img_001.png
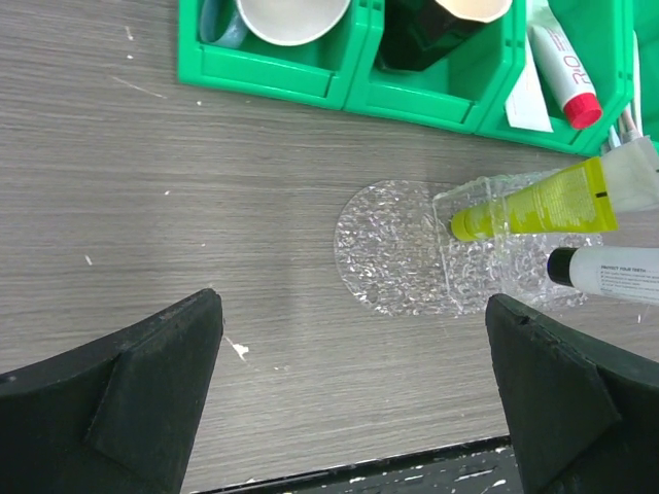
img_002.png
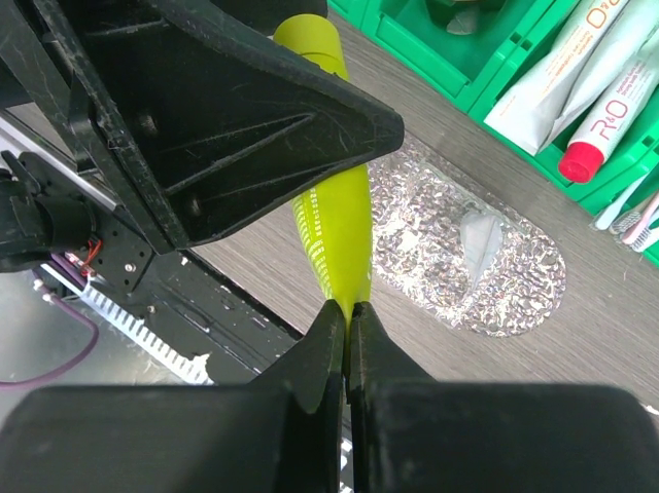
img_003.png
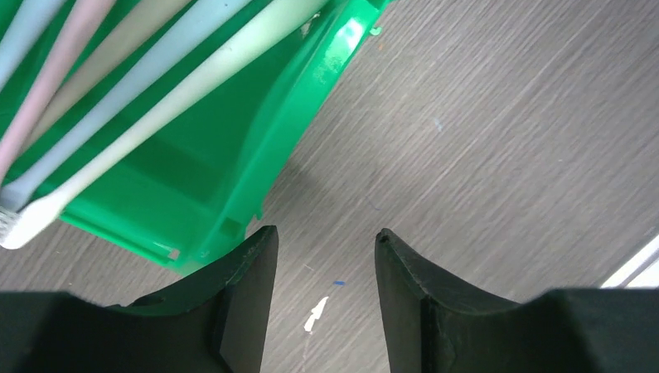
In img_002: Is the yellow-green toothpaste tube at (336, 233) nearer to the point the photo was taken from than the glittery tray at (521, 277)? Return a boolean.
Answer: True
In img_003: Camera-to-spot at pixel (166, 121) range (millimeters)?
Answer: Close to 148 millimeters.
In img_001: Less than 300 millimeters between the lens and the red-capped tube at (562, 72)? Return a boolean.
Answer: False
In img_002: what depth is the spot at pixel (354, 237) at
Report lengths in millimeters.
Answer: The depth is 148 millimeters.
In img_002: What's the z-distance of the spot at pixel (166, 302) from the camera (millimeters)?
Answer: 518 millimeters, roughly.
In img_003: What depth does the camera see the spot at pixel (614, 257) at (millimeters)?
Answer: 254 millimeters, roughly.
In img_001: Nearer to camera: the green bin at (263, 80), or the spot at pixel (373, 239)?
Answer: That would be the green bin at (263, 80).
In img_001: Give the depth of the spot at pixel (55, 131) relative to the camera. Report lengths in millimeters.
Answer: Around 315 millimeters.
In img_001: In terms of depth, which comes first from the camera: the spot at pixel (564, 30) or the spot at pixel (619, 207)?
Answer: The spot at pixel (619, 207) is closer.
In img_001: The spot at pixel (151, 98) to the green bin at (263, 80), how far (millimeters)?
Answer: The distance is about 84 millimeters.
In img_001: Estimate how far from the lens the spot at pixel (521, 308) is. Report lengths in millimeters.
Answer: Maybe 122 millimeters.
